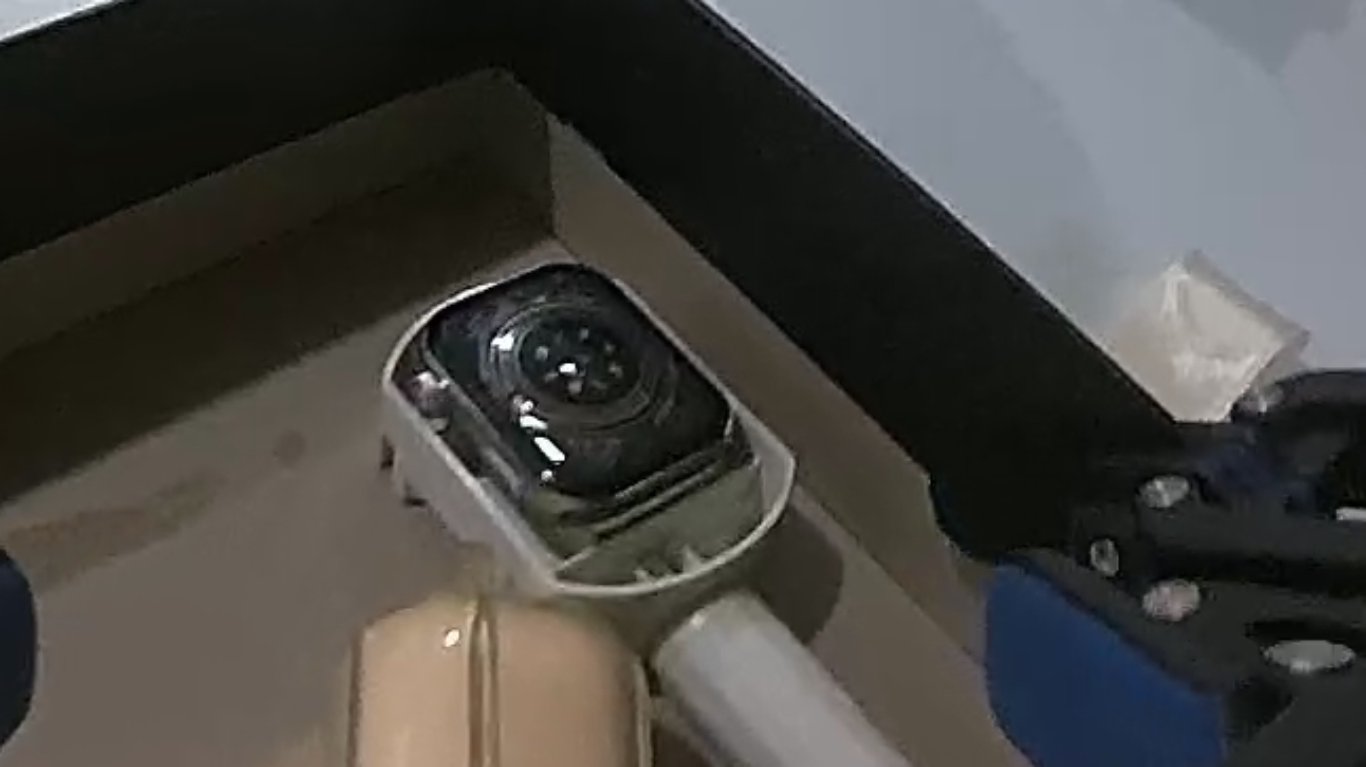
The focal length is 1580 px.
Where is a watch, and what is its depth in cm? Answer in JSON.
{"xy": [569, 385], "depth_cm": 23.7}
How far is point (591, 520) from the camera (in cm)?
22.5
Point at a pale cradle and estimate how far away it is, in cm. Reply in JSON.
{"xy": [686, 533], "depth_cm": 22.9}
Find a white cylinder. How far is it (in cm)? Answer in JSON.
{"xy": [791, 734], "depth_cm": 21.3}
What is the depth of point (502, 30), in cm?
28.4
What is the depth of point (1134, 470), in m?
0.202
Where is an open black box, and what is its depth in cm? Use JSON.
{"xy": [9, 142], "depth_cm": 22.6}
